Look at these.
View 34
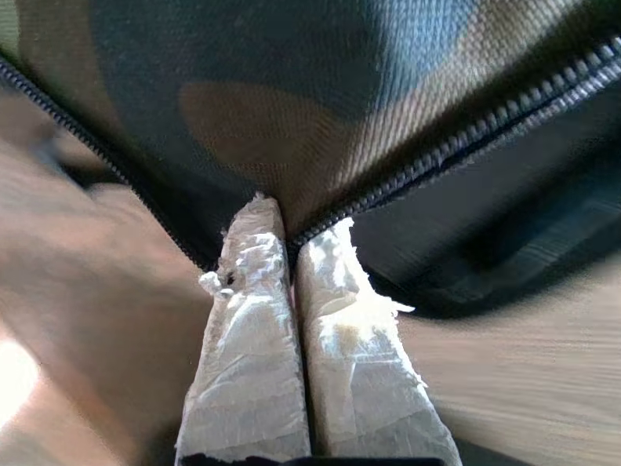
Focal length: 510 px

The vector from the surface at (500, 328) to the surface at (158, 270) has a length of 0.26 meters.
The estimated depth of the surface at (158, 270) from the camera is 0.41 meters.
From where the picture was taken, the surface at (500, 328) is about 0.35 meters away.
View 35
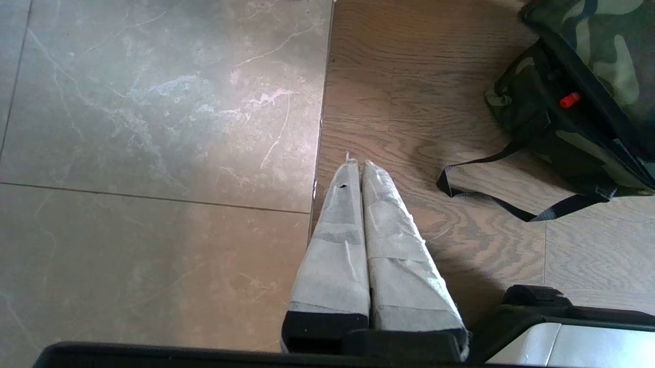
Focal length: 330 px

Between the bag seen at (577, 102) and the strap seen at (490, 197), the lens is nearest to the bag.
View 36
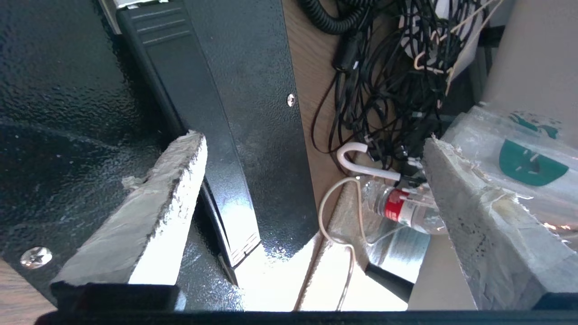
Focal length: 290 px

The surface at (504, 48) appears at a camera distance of 0.66 meters.
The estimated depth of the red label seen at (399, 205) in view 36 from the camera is 0.56 meters.
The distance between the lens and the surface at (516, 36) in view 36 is 0.65 meters.
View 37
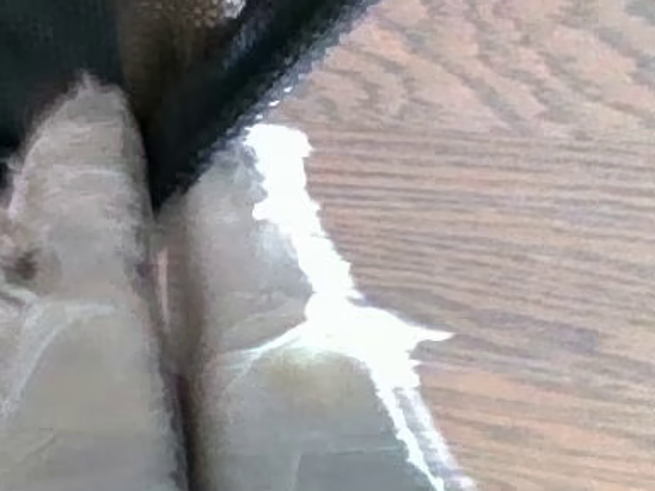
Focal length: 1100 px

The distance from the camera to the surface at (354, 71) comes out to 0.36 meters.
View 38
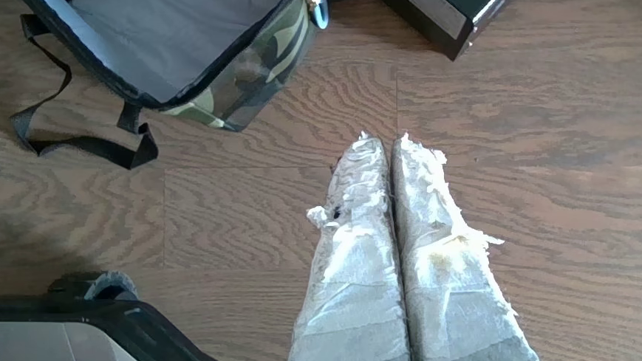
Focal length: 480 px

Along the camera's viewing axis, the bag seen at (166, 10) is 0.62 meters out.
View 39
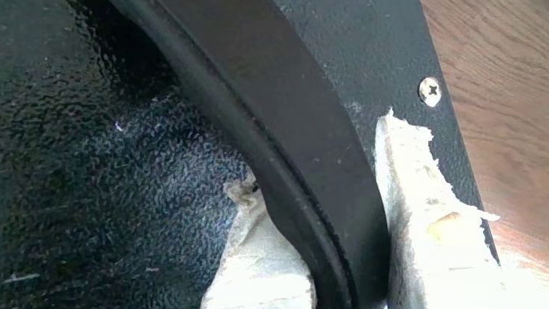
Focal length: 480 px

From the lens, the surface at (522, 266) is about 0.54 meters away.
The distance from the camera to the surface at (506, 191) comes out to 0.52 meters.
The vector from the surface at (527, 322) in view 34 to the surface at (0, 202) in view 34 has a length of 0.42 meters.
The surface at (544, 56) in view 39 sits 0.52 meters from the camera.
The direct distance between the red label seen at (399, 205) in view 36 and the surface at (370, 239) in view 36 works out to 0.18 meters.
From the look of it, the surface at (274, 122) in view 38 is 0.60 meters from the camera.
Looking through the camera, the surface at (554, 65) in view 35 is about 0.50 meters away.
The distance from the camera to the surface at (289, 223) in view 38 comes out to 0.59 meters.
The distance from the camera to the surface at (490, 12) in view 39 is 0.49 meters.
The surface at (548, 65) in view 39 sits 0.52 meters from the camera.
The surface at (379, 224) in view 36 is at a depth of 0.71 meters.
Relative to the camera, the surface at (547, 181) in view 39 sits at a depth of 0.54 meters.
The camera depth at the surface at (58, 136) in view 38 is 0.64 meters.
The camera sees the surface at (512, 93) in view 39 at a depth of 0.51 meters.
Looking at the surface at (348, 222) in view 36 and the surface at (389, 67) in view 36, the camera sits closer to the surface at (389, 67) in view 36.
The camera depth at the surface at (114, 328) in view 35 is 0.56 meters.
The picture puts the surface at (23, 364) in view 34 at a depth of 0.58 meters.
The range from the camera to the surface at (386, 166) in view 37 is 0.39 meters.
